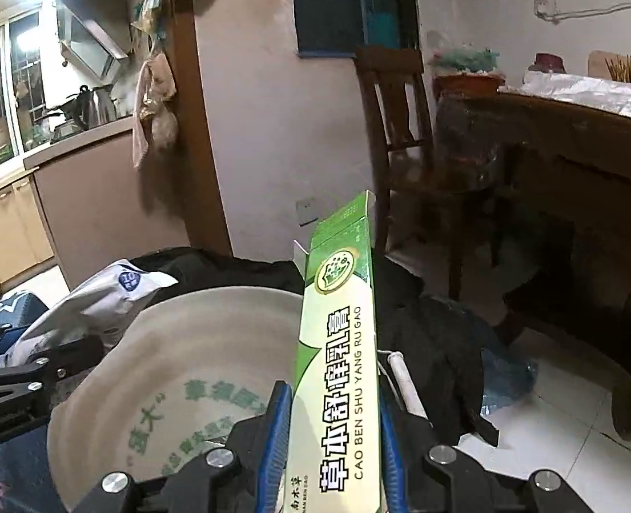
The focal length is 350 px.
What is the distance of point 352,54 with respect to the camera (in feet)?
3.88

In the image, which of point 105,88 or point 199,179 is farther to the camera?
point 105,88

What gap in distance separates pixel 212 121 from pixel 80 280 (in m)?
0.74

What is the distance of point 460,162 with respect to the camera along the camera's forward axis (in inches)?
56.08

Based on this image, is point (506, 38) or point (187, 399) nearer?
point (187, 399)

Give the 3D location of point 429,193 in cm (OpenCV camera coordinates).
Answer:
(39.5, -22.7, 117.0)

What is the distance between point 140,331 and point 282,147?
95.7 cm

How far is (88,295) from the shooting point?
0.534ft

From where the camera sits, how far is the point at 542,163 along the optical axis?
20.23 inches

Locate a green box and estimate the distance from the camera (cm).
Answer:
[337,404], 9.7 cm

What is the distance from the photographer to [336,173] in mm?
1313

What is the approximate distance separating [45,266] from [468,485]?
296.6 centimetres

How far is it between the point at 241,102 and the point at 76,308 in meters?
0.98

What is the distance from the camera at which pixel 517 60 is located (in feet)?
4.05

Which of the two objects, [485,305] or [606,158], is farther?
[485,305]

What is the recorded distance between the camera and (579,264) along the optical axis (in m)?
0.74

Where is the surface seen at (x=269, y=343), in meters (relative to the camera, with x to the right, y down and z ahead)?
(-0.044, 0.081, 0.319)

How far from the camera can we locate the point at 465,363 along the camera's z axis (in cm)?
72.1
